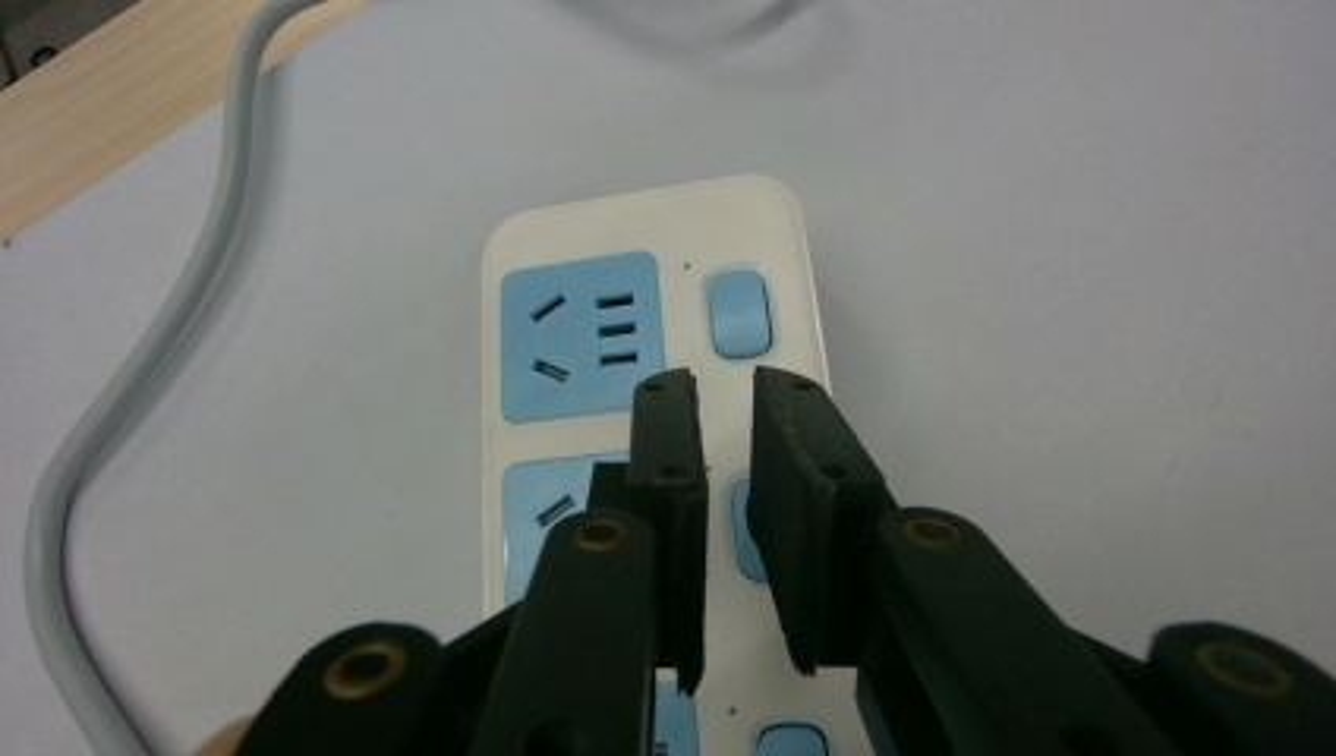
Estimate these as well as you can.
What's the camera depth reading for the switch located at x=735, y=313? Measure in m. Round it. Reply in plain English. Relative to the camera, the switch located at x=735, y=313 sits at a depth of 0.14 meters.
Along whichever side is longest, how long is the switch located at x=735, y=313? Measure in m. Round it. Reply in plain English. The object referred to as the switch located at x=735, y=313 is roughly 0.02 meters long.
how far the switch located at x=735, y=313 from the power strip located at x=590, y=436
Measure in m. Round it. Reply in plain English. A string stretched from the switch located at x=735, y=313 to the power strip located at x=590, y=436 would measure 0.04 meters.
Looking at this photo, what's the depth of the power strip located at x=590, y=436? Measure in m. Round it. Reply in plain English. The depth of the power strip located at x=590, y=436 is 0.13 meters.
